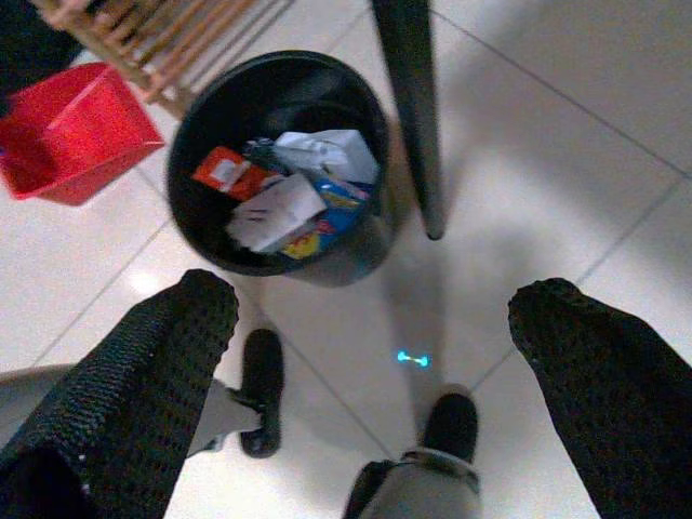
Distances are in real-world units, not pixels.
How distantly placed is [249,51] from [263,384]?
56.5 centimetres

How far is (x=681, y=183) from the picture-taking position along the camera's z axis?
1.834ft

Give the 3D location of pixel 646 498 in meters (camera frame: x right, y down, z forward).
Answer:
(0.044, 0.036, 0.064)

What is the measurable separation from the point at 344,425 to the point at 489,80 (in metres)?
0.56

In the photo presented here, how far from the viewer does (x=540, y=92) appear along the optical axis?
2.089 feet

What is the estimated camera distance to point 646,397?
64mm

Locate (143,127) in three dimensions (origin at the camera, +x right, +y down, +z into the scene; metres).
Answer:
(-0.373, -0.234, 0.793)

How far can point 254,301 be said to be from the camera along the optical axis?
2.280 ft

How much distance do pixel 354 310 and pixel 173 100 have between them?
497 millimetres

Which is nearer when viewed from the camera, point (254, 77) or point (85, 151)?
point (254, 77)

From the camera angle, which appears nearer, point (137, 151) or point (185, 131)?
point (185, 131)

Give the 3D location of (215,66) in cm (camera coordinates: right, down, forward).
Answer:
(-23.3, -33.6, 77.2)

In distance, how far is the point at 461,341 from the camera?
0.60m

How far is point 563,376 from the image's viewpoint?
0.08 m

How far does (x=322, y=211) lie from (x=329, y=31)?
14.96 inches

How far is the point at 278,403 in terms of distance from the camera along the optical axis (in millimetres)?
638

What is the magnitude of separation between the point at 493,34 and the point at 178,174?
522mm

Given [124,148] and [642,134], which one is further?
[124,148]

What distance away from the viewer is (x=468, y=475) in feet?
0.94

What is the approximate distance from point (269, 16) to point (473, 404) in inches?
27.78

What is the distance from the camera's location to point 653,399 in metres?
0.06
